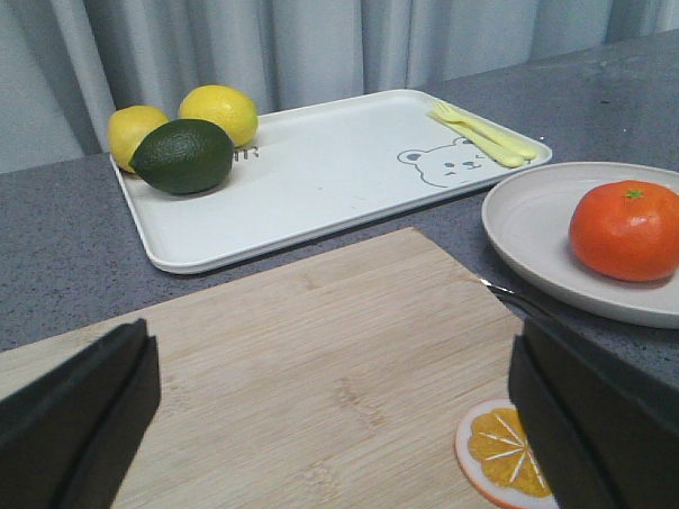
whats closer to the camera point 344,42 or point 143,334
Point 143,334.
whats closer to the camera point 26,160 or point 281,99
Point 26,160.
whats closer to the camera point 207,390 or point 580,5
Point 207,390.
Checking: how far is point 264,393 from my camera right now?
28.1 centimeters.
